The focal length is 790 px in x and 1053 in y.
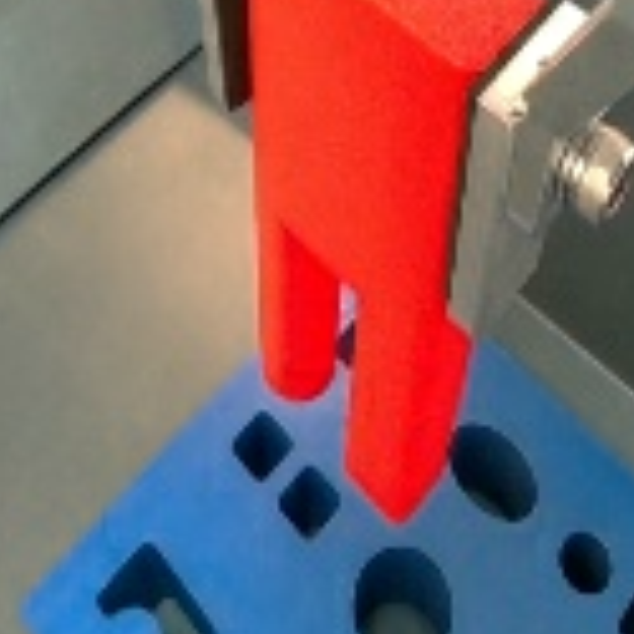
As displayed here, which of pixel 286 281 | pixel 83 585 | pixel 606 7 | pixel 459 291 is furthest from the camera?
pixel 83 585

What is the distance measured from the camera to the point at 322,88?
0.424 feet

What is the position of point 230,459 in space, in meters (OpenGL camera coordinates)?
(-0.041, -0.050, -0.374)

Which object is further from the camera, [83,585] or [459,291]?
[83,585]

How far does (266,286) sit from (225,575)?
0.651ft

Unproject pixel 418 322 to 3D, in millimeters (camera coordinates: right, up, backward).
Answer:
(18, -1, -137)

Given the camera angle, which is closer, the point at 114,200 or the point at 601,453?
the point at 601,453

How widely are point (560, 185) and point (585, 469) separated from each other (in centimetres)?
27.6

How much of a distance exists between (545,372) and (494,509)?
0.253 ft

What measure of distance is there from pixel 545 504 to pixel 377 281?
244mm

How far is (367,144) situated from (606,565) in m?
0.271

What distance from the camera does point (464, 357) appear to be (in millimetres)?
151

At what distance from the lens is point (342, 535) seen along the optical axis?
35.4 centimetres

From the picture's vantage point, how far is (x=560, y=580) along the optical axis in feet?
1.115

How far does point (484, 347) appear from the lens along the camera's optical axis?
1.289 ft

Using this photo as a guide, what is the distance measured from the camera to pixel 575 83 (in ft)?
0.336

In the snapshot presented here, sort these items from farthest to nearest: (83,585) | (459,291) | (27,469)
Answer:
(27,469)
(83,585)
(459,291)

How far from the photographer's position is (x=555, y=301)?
458mm

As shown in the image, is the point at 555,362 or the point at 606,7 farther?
the point at 555,362

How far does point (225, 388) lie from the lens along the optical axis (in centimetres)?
39.3

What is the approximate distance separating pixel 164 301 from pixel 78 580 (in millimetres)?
166

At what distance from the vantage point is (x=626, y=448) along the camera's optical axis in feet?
1.389

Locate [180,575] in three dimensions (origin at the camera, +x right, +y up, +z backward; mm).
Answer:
(-60, -86, -349)
